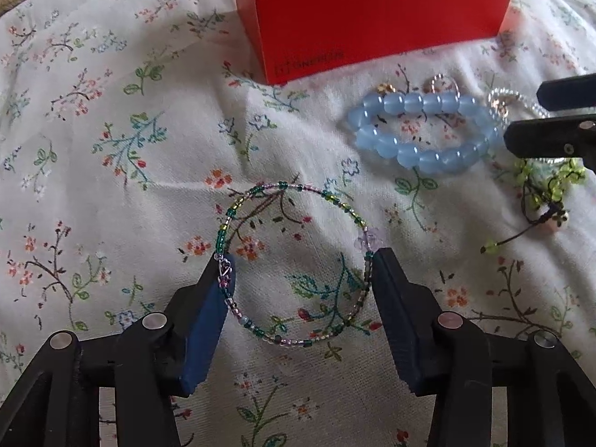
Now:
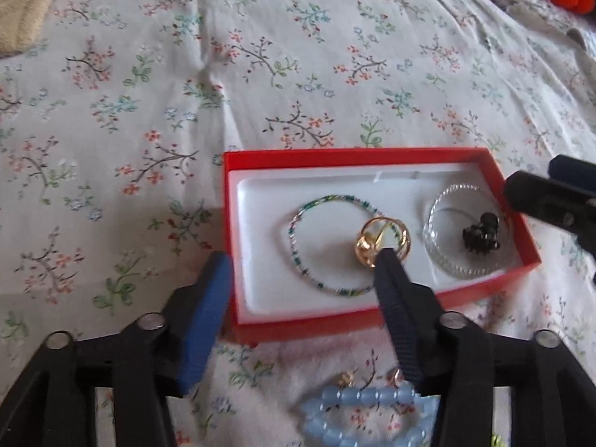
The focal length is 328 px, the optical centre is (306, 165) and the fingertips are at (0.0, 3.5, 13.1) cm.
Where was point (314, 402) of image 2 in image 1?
[357, 111]
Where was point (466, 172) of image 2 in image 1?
out of view
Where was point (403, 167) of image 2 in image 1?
out of view
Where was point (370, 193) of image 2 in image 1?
out of view
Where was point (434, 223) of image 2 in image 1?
out of view
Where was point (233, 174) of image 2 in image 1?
out of view
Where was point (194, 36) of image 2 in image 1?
out of view
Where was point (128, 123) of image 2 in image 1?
out of view
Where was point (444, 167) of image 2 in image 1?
out of view
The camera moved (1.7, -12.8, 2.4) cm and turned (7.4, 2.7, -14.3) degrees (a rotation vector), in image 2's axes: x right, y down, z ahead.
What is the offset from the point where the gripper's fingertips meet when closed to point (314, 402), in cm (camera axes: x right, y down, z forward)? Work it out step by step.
Same point in image 1: (357, 111)
Lens distortion: too large to triangulate
Estimated depth ≈ 14.5 cm
Right of the camera ≈ 0.4 cm
Down from the camera ≈ 12.9 cm
Offset = (right, down, depth) - fingertips = (0.4, 12.9, 14.5) - (0.0, 3.5, 13.1) = (0.4, 9.4, 1.4) cm
Is that point where the fingertips would close? no
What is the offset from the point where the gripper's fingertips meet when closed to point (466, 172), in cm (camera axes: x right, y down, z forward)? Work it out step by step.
Same point in image 1: out of view, so can't triangulate
Estimated depth ≈ 21.0 cm
Right of the camera ≈ 11.2 cm
Down from the camera ≈ 0.5 cm
Offset = (right, down, depth) - fingertips = (11.2, 0.5, 21.0) - (0.0, 3.5, 13.1) = (11.2, -3.0, 7.9) cm
Is that point where the fingertips would close? no
